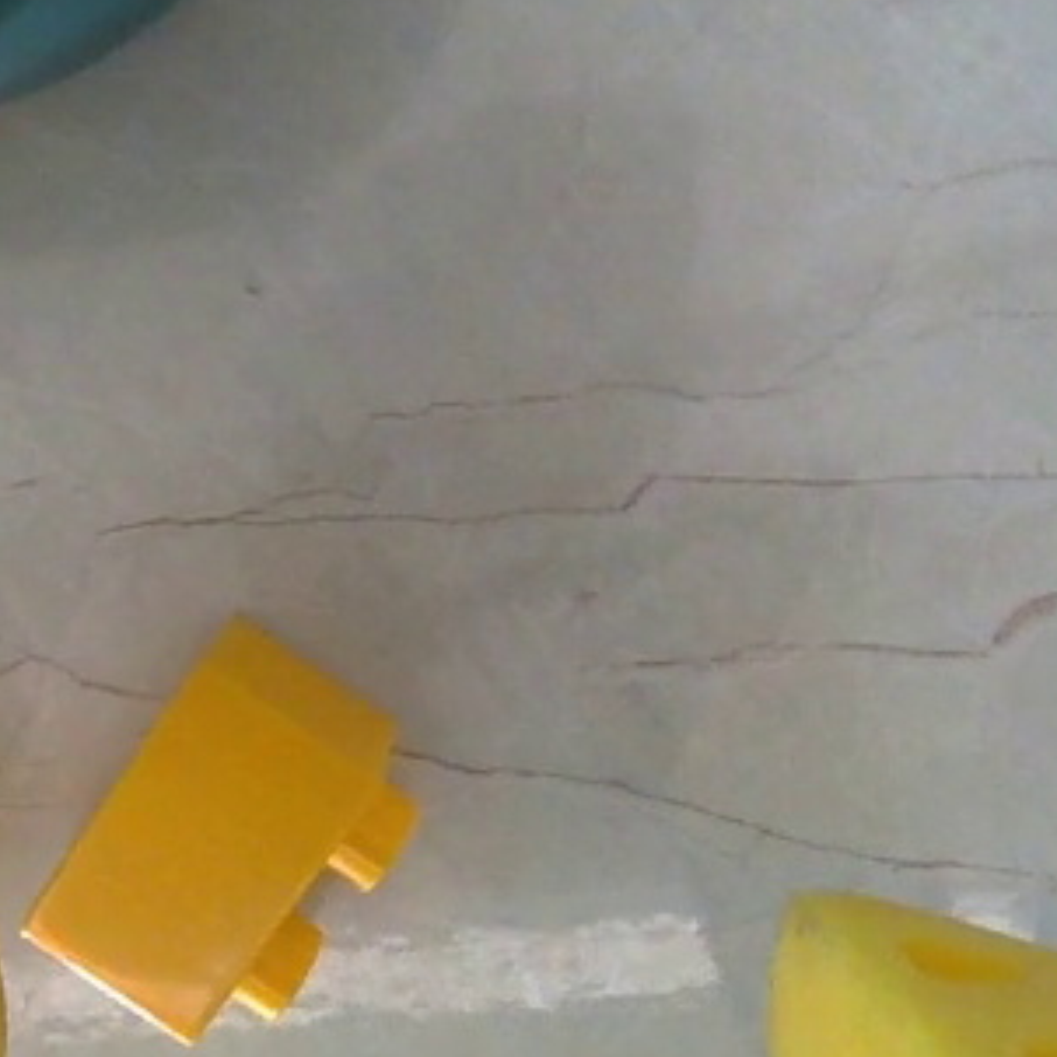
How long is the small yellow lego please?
around 3.4 centimetres
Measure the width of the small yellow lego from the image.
around 1.9 centimetres
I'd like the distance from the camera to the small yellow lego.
around 11.9 centimetres
